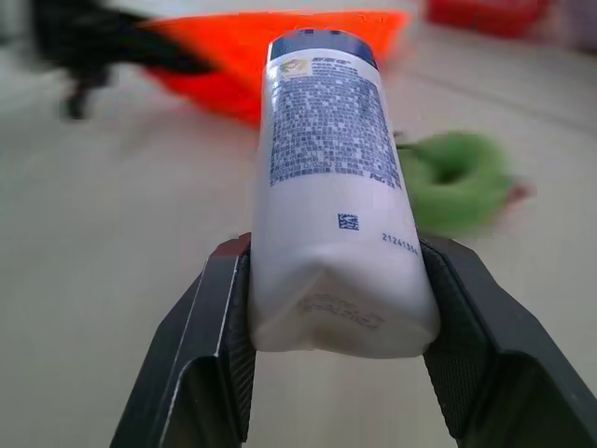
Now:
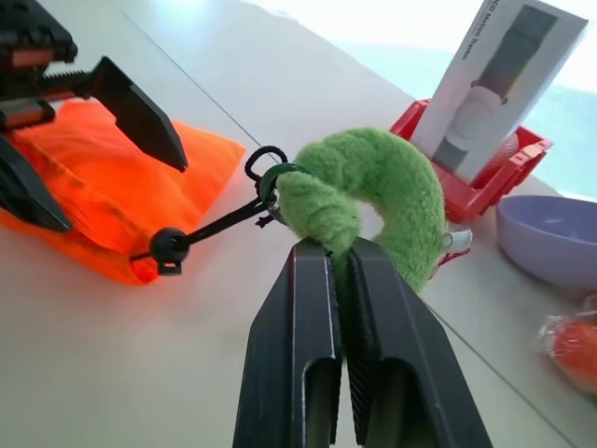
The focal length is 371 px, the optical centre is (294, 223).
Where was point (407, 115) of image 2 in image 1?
out of view
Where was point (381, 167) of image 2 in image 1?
moved
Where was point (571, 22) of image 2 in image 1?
out of view
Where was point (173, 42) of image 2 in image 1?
out of view
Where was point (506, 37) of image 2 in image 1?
out of view
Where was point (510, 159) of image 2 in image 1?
out of view
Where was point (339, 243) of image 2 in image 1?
moved
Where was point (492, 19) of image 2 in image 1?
out of view
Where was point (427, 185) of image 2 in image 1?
moved
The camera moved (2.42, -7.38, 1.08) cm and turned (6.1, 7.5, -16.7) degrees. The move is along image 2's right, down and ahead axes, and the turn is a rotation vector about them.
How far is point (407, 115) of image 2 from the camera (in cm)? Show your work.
Match in image 1: out of view, so can't triangulate
Estimated depth ≈ 42.7 cm
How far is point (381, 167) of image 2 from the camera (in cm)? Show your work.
Match in image 1: it moved, so can't triangulate
Estimated depth ≈ 11.3 cm
